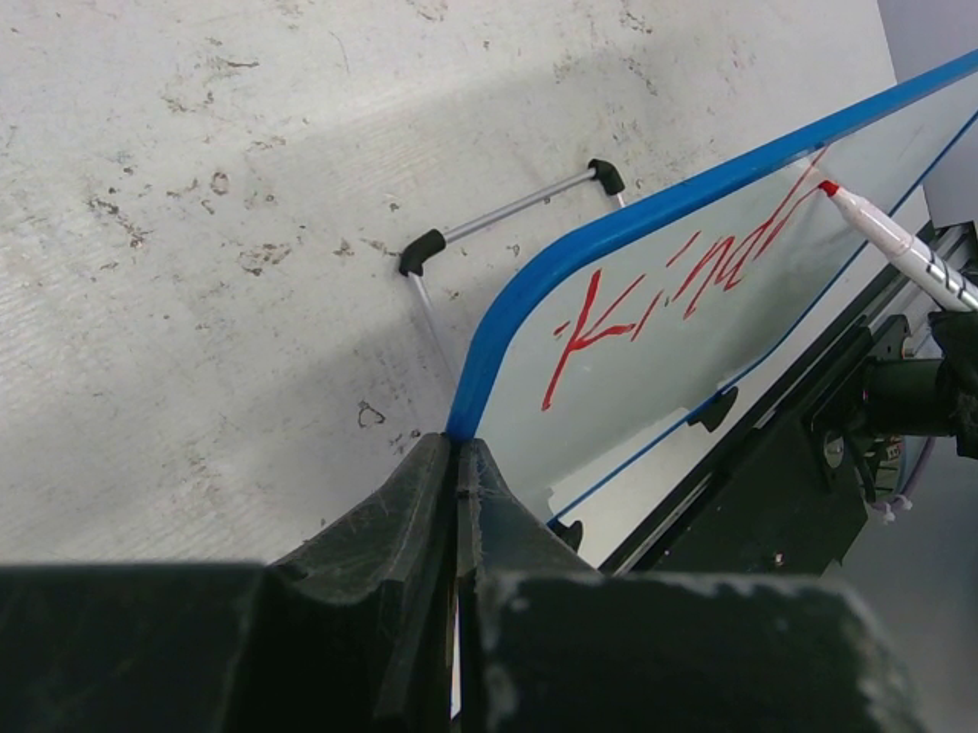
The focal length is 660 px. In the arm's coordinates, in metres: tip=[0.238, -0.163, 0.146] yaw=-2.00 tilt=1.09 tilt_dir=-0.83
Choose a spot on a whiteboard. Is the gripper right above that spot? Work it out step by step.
Whiteboard: pixel (651, 306)
Going straight down, the gripper lands at: (258, 435)
Error right in the image ~ 0.047 m
Error up in the image ~ 0.036 m
Image right, in the arm's axes = (cos(yaw), sin(yaw)) = (cos(-2.00), sin(-2.00)) = (-0.416, -0.909)
Image up, in the arm's axes = (-sin(yaw), cos(yaw)) = (0.909, -0.416)
Move = error right * image right + error up * image up = 0.047 * (-0.416, -0.909) + 0.036 * (0.909, -0.416) = (0.013, -0.058) m
Goal = tip + move = (0.238, -0.163) + (0.013, -0.058) = (0.251, -0.221) m
Length of the move = sqrt(0.013**2 + (-0.058)**2) = 0.059 m
Lined up (within 0.02 m)? 0.059 >= 0.02, so no
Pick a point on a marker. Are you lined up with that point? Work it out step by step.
Marker: pixel (913, 258)
Going straight down, the gripper lands at: (258, 435)
Error right in the image ~ 0.141 m
Error up in the image ~ 0.058 m
Image right, in the arm's axes = (cos(yaw), sin(yaw)) = (cos(-2.00), sin(-2.00)) = (-0.416, -0.909)
Image up, in the arm's axes = (-sin(yaw), cos(yaw)) = (0.909, -0.416)
Move = error right * image right + error up * image up = 0.141 * (-0.416, -0.909) + 0.058 * (0.909, -0.416) = (-0.006, -0.152) m
Goal = tip + move = (0.238, -0.163) + (-0.006, -0.152) = (0.232, -0.315) m
Length of the move = sqrt((-0.006)**2 + (-0.152)**2) = 0.152 m
Lined up (within 0.02 m)? 0.152 >= 0.02, so no
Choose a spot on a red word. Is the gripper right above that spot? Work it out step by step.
Red word: pixel (728, 255)
Going straight down, the gripper lands at: (258, 435)
Error right in the image ~ 0.075 m
Error up in the image ~ 0.053 m
Image right, in the arm's axes = (cos(yaw), sin(yaw)) = (cos(-2.00), sin(-2.00)) = (-0.416, -0.909)
Image up, in the arm's axes = (-sin(yaw), cos(yaw)) = (0.909, -0.416)
Move = error right * image right + error up * image up = 0.075 * (-0.416, -0.909) + 0.053 * (0.909, -0.416) = (0.017, -0.090) m
Goal = tip + move = (0.238, -0.163) + (0.017, -0.090) = (0.255, -0.253) m
Length of the move = sqrt(0.017**2 + (-0.090)**2) = 0.092 m
Lined up (within 0.02 m)? 0.092 >= 0.02, so no
